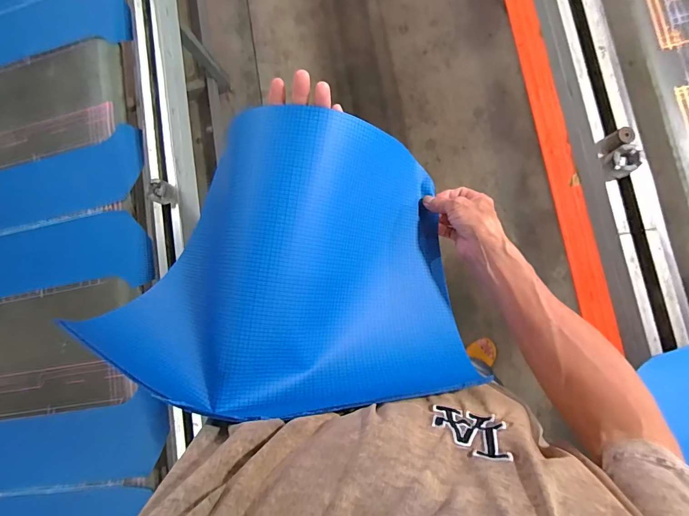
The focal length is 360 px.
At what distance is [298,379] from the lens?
396 millimetres

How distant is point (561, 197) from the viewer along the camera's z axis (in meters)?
0.773

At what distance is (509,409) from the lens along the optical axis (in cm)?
33.6

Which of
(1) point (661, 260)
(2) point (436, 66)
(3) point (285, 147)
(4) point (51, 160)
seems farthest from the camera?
(2) point (436, 66)

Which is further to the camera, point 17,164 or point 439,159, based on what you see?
point 439,159

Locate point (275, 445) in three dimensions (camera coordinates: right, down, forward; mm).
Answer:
(-54, 146, 282)

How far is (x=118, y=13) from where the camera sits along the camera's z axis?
0.695m

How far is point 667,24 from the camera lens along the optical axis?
21.05 inches

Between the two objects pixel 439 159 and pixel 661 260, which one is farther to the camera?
pixel 439 159

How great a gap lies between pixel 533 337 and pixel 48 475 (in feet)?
2.756

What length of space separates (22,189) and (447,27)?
134.7cm

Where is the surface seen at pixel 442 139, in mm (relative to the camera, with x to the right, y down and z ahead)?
(352, -425, 1296)

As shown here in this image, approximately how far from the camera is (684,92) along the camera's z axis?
524mm

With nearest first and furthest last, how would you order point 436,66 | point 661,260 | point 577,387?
point 577,387 < point 661,260 < point 436,66

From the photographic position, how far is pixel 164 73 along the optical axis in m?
0.631

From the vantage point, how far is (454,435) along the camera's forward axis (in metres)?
0.291

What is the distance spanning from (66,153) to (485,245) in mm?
773

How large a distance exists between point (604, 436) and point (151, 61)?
82.5 centimetres

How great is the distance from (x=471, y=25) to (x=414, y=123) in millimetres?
383

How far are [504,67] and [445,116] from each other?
0.235 m

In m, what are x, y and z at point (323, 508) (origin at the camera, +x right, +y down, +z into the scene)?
(-0.012, 0.148, 0.214)

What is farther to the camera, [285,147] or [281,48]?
[281,48]

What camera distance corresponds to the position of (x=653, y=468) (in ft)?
0.882
